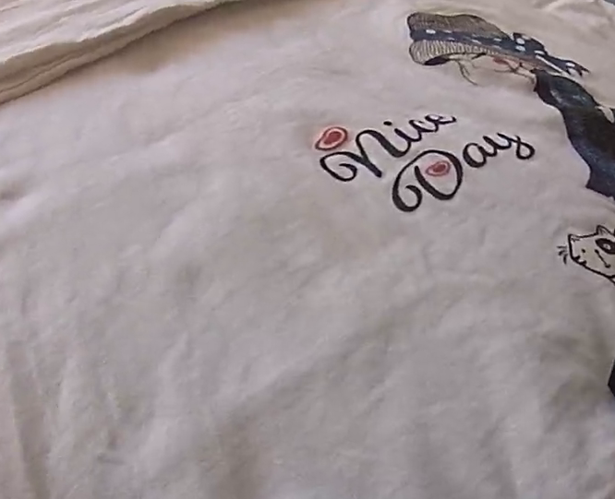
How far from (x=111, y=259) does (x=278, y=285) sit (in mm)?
51

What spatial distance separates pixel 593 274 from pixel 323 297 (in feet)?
0.28

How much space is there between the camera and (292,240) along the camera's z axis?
20.8 centimetres

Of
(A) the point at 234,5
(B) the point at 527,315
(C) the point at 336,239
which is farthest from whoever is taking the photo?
(A) the point at 234,5

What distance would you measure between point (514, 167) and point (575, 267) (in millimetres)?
49

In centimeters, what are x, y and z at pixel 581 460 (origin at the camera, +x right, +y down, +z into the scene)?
(6.8, 5.0, 15.5)

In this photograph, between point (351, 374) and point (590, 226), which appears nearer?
point (351, 374)

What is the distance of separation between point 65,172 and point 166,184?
0.127 ft

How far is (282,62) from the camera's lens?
28.9cm

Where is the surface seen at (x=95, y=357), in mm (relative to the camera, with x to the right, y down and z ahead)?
(-56, 27, 173)

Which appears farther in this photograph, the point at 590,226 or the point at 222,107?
the point at 222,107

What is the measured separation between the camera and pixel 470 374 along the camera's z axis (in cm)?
17.4

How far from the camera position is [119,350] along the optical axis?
17.5 centimetres

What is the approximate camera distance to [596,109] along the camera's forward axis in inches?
10.74

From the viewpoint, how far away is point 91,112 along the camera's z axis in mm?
263

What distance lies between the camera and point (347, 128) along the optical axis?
0.823ft

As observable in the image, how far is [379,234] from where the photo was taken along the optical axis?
0.21 meters

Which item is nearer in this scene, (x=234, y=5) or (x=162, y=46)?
(x=162, y=46)

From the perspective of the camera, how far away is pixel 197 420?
160 millimetres

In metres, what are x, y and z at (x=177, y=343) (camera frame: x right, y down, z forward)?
(-0.034, 0.024, 0.178)

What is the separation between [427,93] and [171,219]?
0.401 feet

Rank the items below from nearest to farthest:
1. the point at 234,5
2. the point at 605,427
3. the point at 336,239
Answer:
the point at 605,427, the point at 336,239, the point at 234,5

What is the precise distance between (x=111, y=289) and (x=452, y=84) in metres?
0.17
